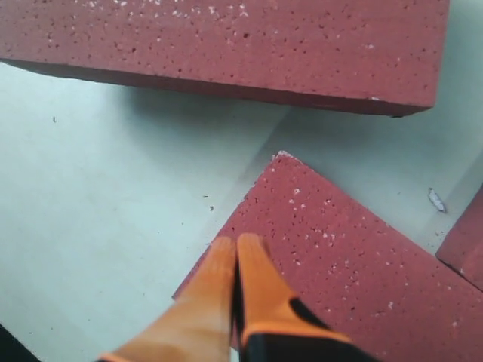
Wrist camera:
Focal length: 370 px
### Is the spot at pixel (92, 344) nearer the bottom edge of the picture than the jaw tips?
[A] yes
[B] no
A

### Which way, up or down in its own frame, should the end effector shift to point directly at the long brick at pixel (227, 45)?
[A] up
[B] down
A

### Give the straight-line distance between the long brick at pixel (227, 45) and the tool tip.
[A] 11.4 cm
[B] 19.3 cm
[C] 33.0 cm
A

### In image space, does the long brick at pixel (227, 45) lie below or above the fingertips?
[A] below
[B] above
B

